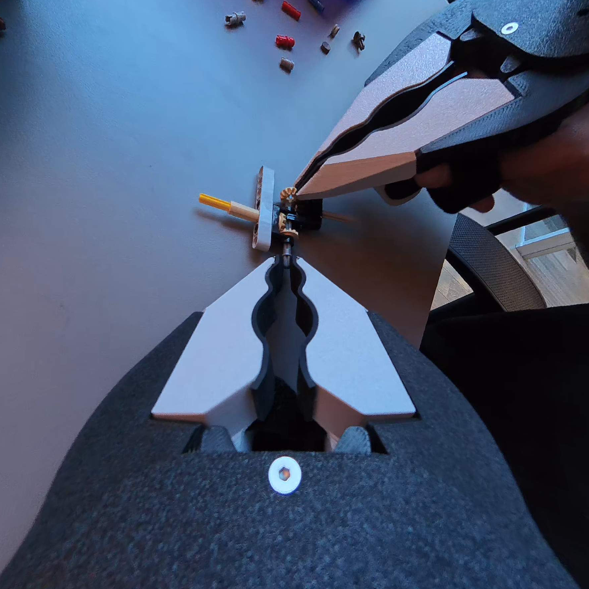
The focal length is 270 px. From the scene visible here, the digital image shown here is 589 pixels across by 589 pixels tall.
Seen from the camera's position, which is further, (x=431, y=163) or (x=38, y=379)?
(x=431, y=163)

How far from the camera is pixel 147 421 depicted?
62mm

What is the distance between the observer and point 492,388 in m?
0.213

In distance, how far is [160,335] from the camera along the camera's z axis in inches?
4.72

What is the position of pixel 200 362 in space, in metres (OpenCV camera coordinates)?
(-0.027, 0.020, 0.077)

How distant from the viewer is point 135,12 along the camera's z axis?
147 millimetres

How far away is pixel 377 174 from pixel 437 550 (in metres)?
0.136

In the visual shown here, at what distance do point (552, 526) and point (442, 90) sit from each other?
0.233m

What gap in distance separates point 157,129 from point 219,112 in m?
0.041

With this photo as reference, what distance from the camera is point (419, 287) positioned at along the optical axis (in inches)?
8.45

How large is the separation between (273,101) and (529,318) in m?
0.277

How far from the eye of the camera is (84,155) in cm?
12.0

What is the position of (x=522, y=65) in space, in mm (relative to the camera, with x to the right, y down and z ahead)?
(96, -96, 113)

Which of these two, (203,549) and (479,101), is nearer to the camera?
(203,549)

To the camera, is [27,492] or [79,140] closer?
[27,492]

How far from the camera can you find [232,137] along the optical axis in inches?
6.32

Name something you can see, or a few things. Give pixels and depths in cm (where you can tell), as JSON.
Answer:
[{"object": "chair", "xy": [487, 267], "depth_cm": 35.6}, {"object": "thin grey axle", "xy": [286, 248]}, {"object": "yellow axle", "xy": [213, 201], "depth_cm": 13.7}, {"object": "small lego sub-assembly", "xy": [280, 217], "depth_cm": 15.4}]

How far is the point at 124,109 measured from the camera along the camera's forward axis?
13.3 cm
